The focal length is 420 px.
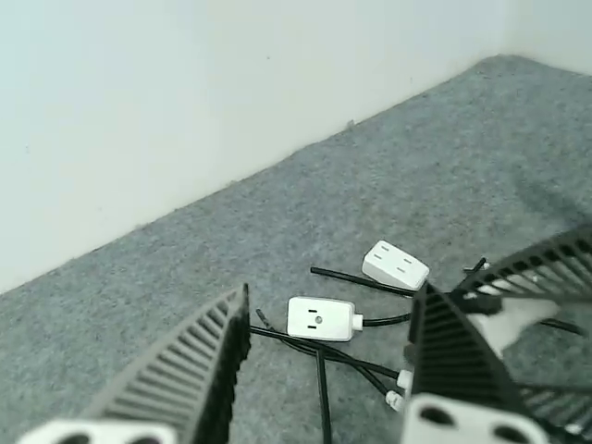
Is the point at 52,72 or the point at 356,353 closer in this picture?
the point at 356,353

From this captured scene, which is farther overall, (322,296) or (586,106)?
(586,106)

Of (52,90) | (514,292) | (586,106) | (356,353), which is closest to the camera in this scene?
(514,292)

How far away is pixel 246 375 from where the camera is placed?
12.06 inches

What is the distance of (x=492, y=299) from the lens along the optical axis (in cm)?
11.7

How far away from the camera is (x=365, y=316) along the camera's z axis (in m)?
0.320

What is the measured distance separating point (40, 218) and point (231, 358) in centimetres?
40.6

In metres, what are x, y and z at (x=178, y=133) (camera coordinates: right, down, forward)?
(-0.126, -0.097, 0.455)

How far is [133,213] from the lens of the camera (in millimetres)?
471

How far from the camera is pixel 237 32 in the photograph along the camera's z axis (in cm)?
43.7

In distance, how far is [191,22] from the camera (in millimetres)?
408

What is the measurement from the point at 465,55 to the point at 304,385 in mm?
579

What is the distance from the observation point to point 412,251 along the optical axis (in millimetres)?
361

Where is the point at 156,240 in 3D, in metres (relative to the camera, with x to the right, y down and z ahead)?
(-0.147, 0.020, 0.447)

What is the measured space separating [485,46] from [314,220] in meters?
0.467

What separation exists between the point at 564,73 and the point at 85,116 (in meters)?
0.560

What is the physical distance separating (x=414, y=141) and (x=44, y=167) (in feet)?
1.272

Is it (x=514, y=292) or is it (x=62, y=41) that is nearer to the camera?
(x=514, y=292)

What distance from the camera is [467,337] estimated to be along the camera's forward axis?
89mm

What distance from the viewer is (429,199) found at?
0.406 metres

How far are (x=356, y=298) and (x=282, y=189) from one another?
0.176 m

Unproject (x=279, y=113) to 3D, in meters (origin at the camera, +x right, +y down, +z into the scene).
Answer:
(-0.018, -0.135, 0.514)

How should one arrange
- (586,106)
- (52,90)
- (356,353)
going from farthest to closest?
(586,106) > (52,90) > (356,353)
